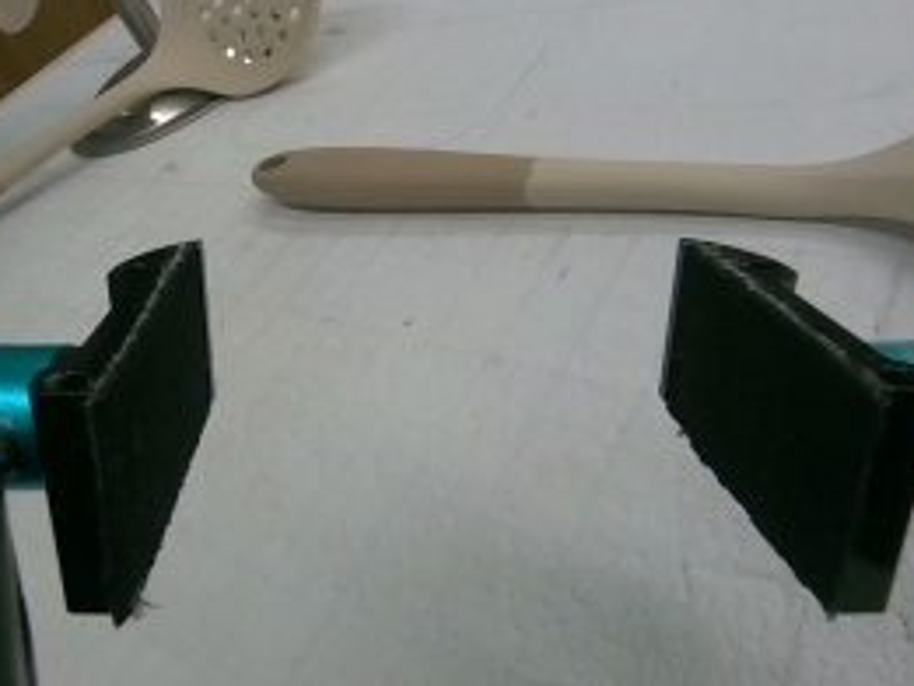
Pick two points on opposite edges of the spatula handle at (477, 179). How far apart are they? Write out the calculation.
Real size ≈ 18.4 cm
Endpoints: (253, 176), (845, 186)
Size in pixels = √((845 − 253)² + (186 − 176)²) = 592 px
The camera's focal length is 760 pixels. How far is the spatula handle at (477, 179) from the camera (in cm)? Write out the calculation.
Distance from the camera = focal length × real size ÷ size in pixels = 760 × 18.4 ÷ 592 = 23.6 cm
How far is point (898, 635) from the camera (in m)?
0.115
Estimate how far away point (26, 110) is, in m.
0.553
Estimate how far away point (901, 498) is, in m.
0.066
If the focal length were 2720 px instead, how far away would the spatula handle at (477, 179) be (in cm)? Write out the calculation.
Distance from the camera = focal length × real size ÷ size in pixels = 2720 × 18.4 ÷ 592 = 84.5 cm
